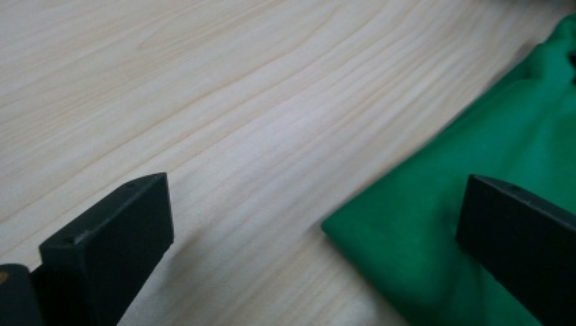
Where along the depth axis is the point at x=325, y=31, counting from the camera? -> 0.168 m
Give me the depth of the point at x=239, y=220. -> 0.107 m
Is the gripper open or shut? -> The gripper is open, with its fingers apart.
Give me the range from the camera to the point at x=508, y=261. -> 0.071 m
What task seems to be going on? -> Handling a green cloth
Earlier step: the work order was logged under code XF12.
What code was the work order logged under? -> XF12
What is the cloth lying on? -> Table
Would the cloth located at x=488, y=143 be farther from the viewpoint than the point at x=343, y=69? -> No
